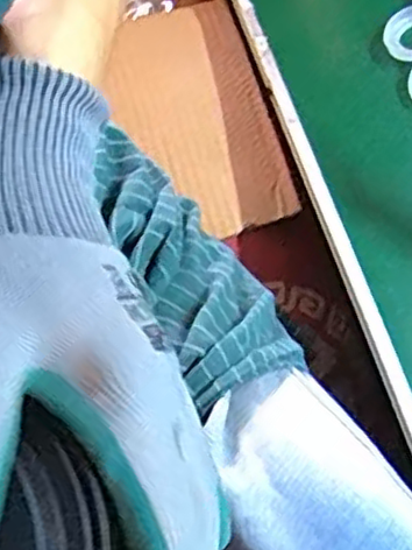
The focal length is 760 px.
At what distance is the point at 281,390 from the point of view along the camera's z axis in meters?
0.398

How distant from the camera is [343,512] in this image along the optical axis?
0.334 m

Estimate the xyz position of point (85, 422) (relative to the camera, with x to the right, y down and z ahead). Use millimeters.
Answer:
(-33, 41, 226)

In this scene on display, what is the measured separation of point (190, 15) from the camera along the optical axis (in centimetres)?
65.3

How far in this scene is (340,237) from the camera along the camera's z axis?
49.8cm

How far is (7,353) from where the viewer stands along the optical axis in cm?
21.7

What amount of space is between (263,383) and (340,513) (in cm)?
8.0

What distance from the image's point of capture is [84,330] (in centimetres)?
22.6

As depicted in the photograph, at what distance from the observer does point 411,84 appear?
0.539 m

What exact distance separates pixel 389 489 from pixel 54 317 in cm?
20.7

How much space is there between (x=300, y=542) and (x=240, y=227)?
0.284 metres

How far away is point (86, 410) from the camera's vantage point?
226 millimetres

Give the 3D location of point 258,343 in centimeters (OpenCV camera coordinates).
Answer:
(2.9, 3.6, 40.4)

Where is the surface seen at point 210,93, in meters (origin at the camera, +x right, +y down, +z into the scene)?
(0.004, -0.149, 0.620)

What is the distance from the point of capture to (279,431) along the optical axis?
37.3cm
